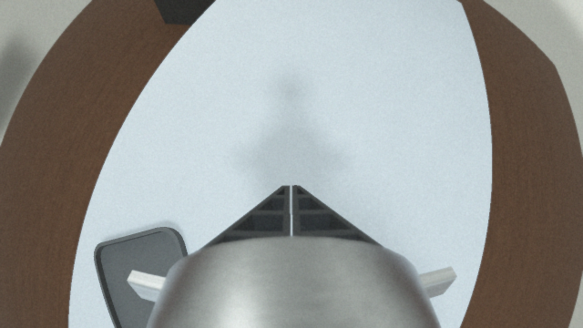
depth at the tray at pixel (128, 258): 8 inches
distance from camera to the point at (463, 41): 13 inches
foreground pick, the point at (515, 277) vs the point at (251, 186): the point at (251, 186)
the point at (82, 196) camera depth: 44 inches
